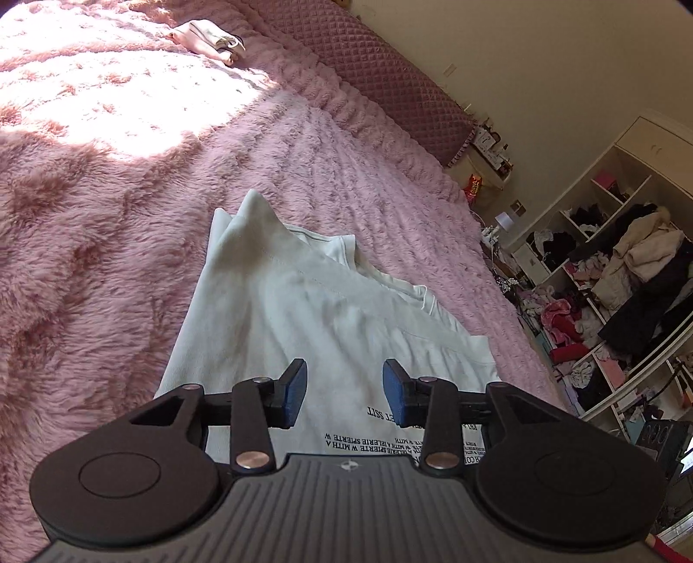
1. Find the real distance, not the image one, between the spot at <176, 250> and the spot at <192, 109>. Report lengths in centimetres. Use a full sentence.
The distance from the spot at <176, 250> to the spot at <192, 109> is 35.0 cm.
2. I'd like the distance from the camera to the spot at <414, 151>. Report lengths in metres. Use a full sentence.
From the lens, the spot at <414, 151> is about 1.589 m away.
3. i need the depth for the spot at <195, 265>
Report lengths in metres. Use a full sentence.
The depth of the spot at <195, 265> is 0.248 m.
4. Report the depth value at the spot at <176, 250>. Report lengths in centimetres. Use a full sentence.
The camera sees the spot at <176, 250> at a depth of 23.5 cm.
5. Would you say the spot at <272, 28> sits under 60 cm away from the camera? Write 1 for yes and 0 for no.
0
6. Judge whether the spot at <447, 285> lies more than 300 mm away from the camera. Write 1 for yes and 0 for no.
1
